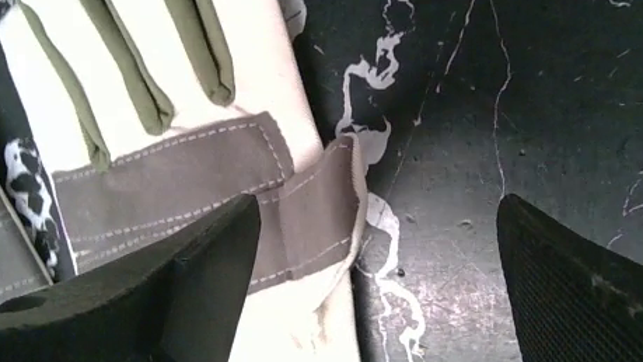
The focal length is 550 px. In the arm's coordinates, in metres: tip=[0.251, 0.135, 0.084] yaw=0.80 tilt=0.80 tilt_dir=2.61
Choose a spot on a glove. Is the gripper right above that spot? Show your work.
Glove: at (157, 82)
Going straight down, the gripper lands at: (424, 167)
Error right in the picture: about -0.109 m
Error up in the picture: about 0.033 m
Picture right, in the arm's axes = (cos(yaw), sin(yaw)) = (cos(0.80), sin(0.80)) = (0.697, 0.717)
Picture up, in the arm's axes = (-sin(yaw), cos(yaw)) = (-0.717, 0.697)
Move = error right * picture right + error up * picture up = -0.109 * (0.697, 0.717) + 0.033 * (-0.717, 0.697) = (-0.100, -0.055) m
New position = tip + move = (0.251, 0.135) + (-0.100, -0.055) = (0.151, 0.080) m
Length of the move = sqrt((-0.100)^2 + (-0.055)^2) = 0.114 m
Lined up (within 0.02 m)? 0.114 >= 0.02, so no
